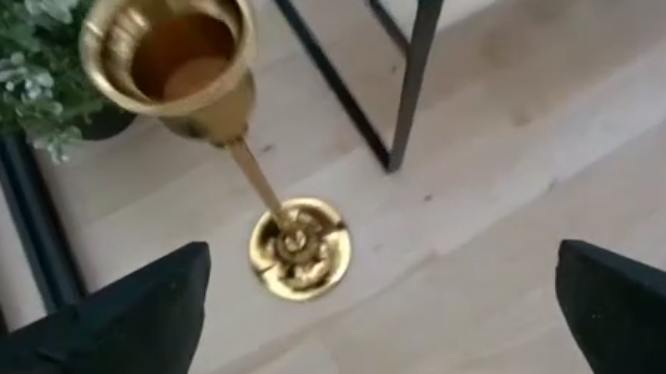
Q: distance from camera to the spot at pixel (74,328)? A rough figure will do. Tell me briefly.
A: The camera is separated from the spot at pixel (74,328) by 7 centimetres.
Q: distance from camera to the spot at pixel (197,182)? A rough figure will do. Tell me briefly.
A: The camera is separated from the spot at pixel (197,182) by 35 centimetres.
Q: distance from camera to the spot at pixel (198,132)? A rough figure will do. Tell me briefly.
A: The camera is separated from the spot at pixel (198,132) by 11 centimetres.
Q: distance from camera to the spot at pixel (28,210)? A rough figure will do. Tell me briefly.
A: The camera is separated from the spot at pixel (28,210) by 33 centimetres.
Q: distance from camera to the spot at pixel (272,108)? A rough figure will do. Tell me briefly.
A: The camera is separated from the spot at pixel (272,108) by 36 centimetres.
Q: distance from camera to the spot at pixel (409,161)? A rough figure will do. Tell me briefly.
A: The camera is separated from the spot at pixel (409,161) by 34 centimetres.
